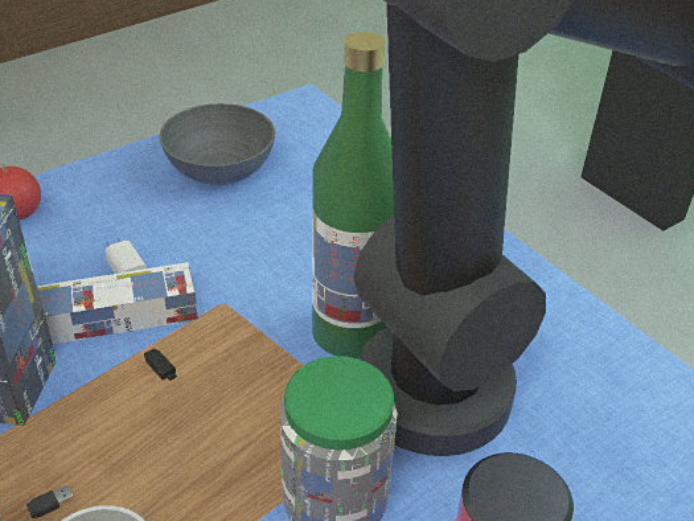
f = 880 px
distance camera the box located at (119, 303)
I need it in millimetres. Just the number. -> 814
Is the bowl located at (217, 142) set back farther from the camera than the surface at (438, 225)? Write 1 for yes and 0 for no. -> 1
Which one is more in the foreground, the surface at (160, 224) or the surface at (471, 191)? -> surface at (471, 191)
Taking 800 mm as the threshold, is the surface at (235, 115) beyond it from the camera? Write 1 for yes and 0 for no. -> 1
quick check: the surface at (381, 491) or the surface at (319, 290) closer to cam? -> surface at (381, 491)
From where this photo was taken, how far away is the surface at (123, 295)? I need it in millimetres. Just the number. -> 822
